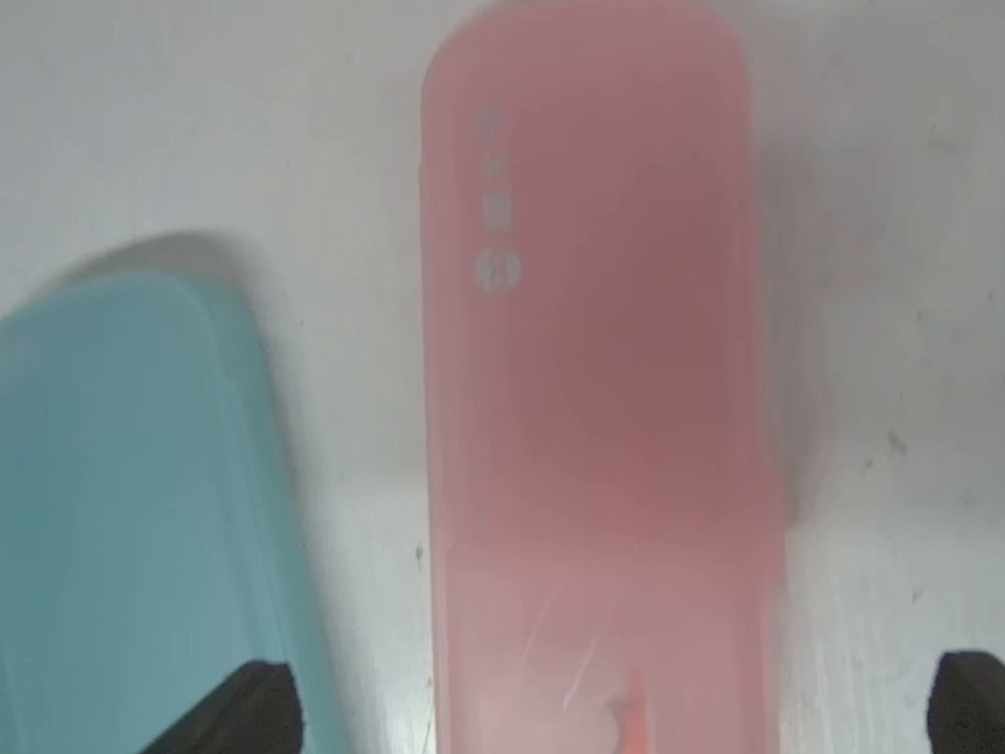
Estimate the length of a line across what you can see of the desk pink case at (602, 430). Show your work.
Actual span ≈ 7.8 cm
Edge pixels: (427, 437), (765, 425)
Span in pixels = √((765 - 427)² + (437 - 425)²) = 338 px
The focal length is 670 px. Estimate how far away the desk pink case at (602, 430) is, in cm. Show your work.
Distance = focal length × actual span / span in pixels = 670 × 7.8 / 338 = 15.5 cm
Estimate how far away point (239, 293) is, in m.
0.18
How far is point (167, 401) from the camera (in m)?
0.17
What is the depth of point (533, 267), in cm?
15.4
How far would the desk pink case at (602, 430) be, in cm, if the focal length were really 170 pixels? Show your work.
Distance = focal length × actual span / span in pixels = 170 × 7.8 / 338 = 3.9 cm
